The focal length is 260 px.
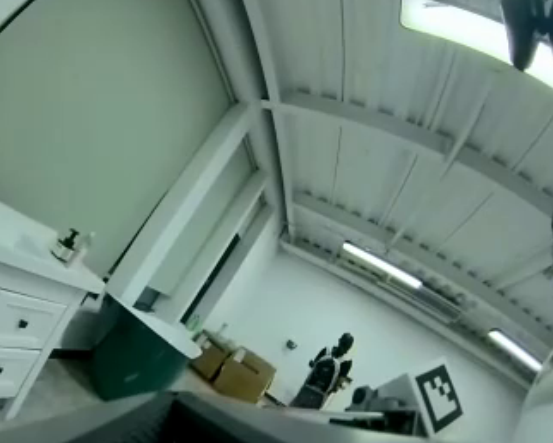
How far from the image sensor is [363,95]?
7.094ft

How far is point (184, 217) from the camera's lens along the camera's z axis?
1979 millimetres

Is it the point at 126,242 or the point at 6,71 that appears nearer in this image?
the point at 6,71

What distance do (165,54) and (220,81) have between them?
664 millimetres

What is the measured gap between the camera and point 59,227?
1.12m

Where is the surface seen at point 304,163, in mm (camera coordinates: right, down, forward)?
(352, -692, 3301)

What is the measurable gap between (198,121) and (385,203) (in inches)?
90.36

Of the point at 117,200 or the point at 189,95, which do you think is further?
the point at 189,95

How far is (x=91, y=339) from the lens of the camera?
1.37 m

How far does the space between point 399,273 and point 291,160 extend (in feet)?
6.49

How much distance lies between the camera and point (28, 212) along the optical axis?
91.7cm

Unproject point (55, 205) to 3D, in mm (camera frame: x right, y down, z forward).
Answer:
(-1157, -137, 1065)

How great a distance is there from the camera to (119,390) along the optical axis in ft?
3.62

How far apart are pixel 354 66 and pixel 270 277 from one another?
11.288 feet

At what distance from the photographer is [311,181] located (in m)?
3.52

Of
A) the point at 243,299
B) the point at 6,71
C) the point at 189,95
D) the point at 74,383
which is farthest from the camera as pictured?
the point at 243,299

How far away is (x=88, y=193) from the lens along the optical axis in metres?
1.26

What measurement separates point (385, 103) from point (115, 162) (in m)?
2.06

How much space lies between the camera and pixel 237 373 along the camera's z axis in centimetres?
274.3

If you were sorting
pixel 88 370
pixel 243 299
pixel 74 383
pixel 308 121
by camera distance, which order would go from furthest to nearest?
pixel 243 299, pixel 308 121, pixel 88 370, pixel 74 383

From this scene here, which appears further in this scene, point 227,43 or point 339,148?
point 339,148

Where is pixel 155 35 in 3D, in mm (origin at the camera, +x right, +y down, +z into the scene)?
(-620, -1168, 1324)

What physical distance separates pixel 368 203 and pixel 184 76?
2.53 m
